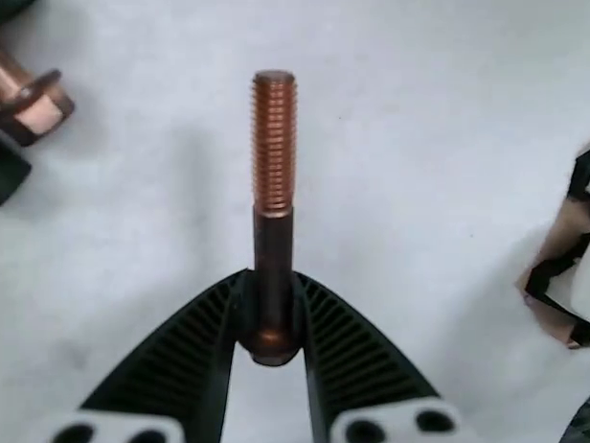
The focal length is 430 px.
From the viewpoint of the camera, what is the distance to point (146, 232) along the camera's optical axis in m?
0.142

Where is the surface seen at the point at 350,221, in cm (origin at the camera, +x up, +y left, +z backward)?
(0.0, -2.1, -16.6)

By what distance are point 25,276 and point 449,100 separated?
0.155m

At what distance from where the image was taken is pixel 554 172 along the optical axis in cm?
19.1

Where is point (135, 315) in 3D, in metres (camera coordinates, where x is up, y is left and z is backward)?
(-0.033, 0.056, -0.152)

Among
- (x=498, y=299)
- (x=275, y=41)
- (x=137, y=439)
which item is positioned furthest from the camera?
(x=498, y=299)

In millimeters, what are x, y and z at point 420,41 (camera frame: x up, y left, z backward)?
(60, -42, -146)

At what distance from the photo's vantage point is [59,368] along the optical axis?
15.1 centimetres

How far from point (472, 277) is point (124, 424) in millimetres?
169

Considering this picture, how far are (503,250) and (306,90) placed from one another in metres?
0.123

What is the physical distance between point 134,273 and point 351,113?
0.092m

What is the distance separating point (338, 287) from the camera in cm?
17.8

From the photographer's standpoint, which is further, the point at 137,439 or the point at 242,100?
the point at 242,100

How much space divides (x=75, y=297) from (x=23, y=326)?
0.018 m

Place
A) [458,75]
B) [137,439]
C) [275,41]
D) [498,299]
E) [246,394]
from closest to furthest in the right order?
[137,439], [275,41], [458,75], [246,394], [498,299]

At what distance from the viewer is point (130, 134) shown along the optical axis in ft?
0.423

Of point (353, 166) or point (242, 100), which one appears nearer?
point (242, 100)

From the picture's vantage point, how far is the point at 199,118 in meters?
0.133

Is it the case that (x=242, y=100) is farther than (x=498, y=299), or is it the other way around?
(x=498, y=299)

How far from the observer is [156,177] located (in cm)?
13.6

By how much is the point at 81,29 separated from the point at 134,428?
99 mm

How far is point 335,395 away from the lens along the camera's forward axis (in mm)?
87

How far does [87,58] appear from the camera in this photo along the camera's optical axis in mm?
117
